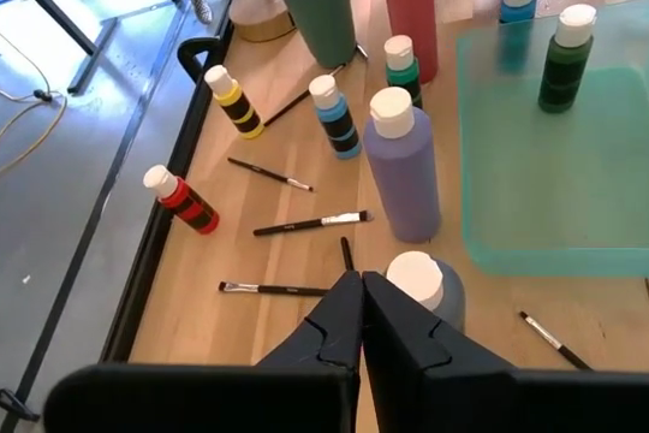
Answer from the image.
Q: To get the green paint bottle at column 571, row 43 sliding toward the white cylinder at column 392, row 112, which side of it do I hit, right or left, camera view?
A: Right
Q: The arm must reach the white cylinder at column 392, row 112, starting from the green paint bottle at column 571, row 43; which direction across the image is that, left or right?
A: Left
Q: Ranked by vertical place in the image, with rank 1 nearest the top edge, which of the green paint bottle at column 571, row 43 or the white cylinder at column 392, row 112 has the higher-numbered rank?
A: The white cylinder
